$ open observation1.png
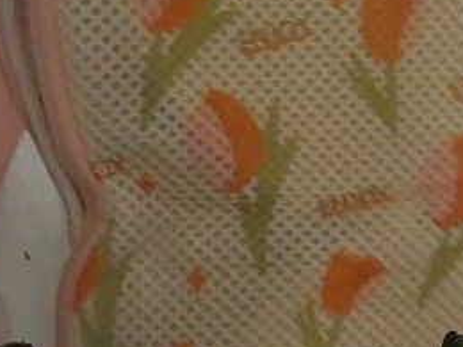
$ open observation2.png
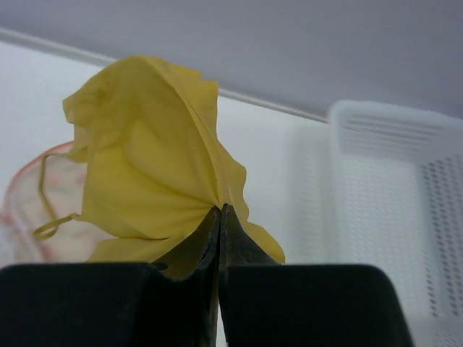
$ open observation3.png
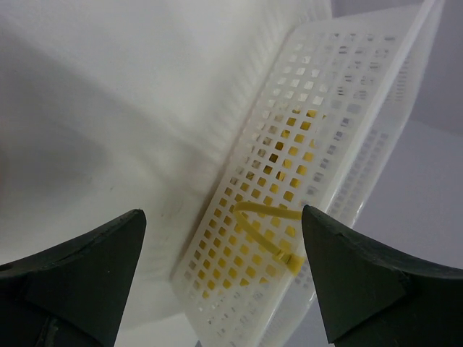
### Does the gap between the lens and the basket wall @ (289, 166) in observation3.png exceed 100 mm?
yep

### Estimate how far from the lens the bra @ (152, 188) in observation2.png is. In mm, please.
177 mm

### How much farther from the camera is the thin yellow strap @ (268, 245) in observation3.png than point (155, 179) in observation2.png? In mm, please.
31 mm

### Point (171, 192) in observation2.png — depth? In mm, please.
172 mm

